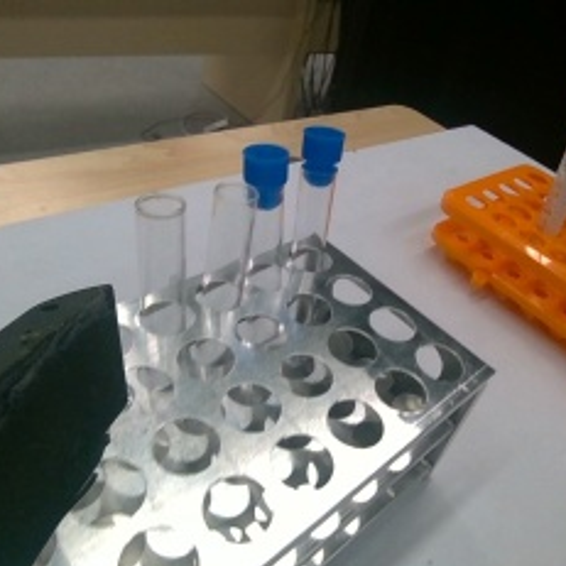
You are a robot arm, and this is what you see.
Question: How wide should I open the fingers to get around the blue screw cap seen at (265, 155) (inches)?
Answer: 0.6 in.

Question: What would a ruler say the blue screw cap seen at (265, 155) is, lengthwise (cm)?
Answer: 2.2 cm.

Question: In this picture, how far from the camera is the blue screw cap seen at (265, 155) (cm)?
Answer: 18.2 cm.

